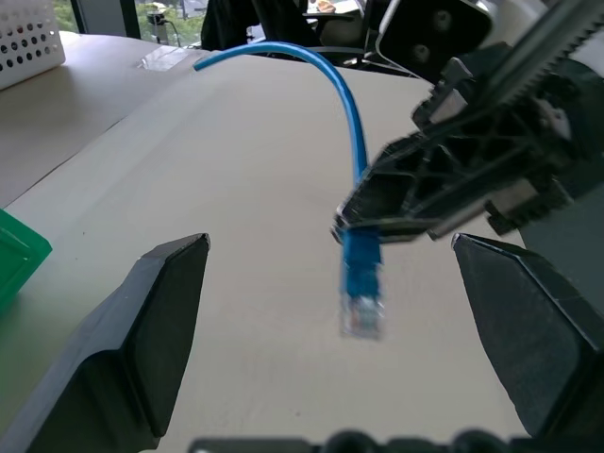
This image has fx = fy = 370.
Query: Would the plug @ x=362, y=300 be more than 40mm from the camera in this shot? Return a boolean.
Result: True
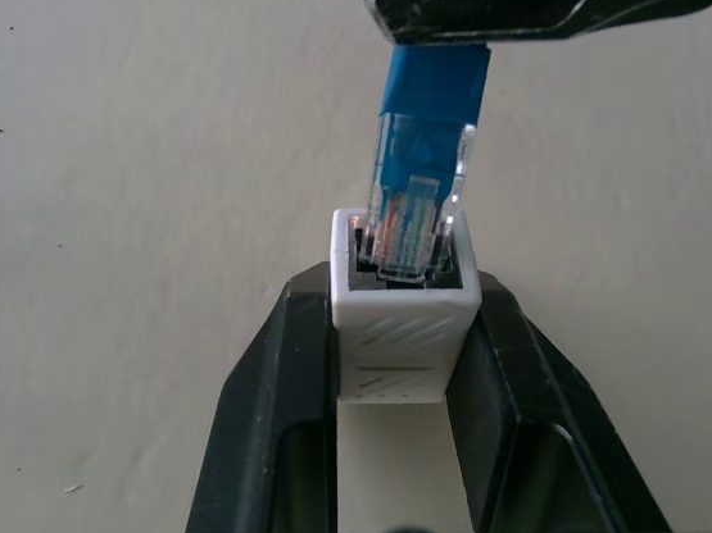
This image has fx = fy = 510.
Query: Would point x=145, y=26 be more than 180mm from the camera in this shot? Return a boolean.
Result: False
